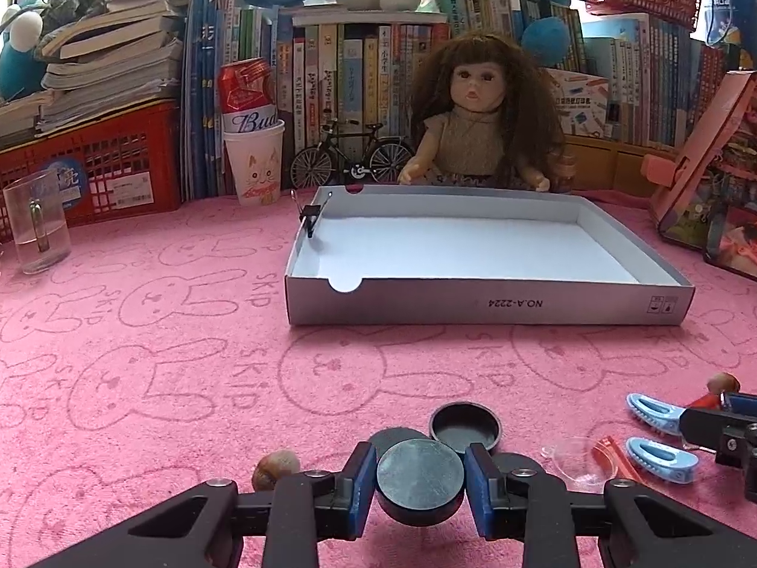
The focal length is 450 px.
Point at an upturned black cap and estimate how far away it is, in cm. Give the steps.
Location: (464, 427)
Opposite edges: (437, 409), (497, 444)
Apparent size = sqrt((497 - 437)**2 + (444 - 409)**2) = 69 px
True size ~ 3.4 cm
Depth = focal length * true size / apparent size = 450 * 3.4 / 69 = 22.2 cm
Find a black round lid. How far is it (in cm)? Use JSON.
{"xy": [420, 484], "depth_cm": 13.1}
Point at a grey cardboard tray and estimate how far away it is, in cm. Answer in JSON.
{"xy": [487, 312], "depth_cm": 29.9}
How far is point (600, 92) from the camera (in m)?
0.568
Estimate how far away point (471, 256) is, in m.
0.401
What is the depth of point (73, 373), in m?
0.233
